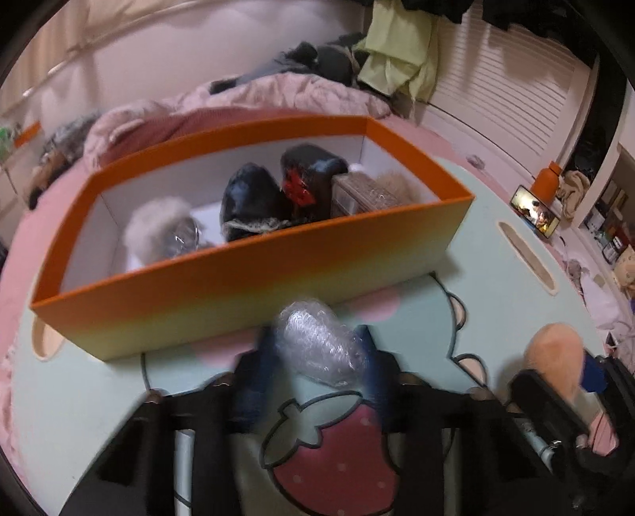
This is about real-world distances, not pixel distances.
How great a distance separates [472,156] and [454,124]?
0.476ft

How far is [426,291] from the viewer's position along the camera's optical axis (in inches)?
6.05

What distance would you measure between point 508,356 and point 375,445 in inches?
4.25

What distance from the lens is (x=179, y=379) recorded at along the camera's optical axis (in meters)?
0.109

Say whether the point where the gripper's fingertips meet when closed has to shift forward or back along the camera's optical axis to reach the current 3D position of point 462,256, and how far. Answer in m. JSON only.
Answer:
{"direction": "forward", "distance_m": 0.045}

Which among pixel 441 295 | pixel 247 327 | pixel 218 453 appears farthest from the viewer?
pixel 441 295

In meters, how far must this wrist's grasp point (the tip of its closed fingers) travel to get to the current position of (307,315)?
0.026

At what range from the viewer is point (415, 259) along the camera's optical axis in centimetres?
13.5

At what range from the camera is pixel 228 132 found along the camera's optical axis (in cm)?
15.2

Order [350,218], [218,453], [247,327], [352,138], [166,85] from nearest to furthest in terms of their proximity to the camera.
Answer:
[218,453] < [350,218] < [247,327] < [352,138] < [166,85]

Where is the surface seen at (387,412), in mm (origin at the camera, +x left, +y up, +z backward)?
(-22, -44, -64)

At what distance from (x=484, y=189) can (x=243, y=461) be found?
351 millimetres

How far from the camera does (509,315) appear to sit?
14.2cm

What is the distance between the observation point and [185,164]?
0.155m

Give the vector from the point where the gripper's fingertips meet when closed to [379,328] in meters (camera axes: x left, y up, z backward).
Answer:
(-0.036, 0.001, -0.006)

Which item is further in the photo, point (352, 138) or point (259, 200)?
point (352, 138)

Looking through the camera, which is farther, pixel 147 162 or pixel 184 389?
pixel 147 162

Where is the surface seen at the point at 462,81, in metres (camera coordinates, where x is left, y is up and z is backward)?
(-0.528, 0.683, -0.575)

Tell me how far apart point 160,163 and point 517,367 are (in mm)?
295

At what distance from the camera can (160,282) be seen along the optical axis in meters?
0.078

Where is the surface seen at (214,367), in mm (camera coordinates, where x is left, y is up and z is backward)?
(55, -52, -116)

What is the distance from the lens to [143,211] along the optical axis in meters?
0.151

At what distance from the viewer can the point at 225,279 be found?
0.294 ft

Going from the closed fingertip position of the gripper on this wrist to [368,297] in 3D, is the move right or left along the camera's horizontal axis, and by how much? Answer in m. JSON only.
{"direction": "right", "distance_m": 0.032}

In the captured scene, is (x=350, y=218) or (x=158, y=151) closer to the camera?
(x=350, y=218)

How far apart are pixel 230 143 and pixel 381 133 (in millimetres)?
118

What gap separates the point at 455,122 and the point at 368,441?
1003 mm
